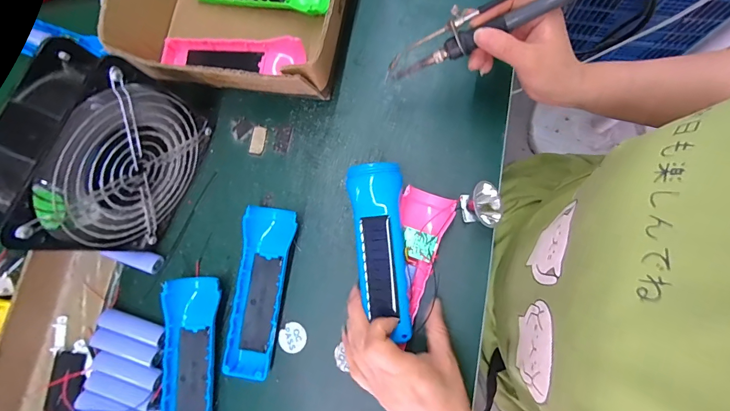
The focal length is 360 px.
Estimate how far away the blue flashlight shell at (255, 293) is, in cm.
34.8
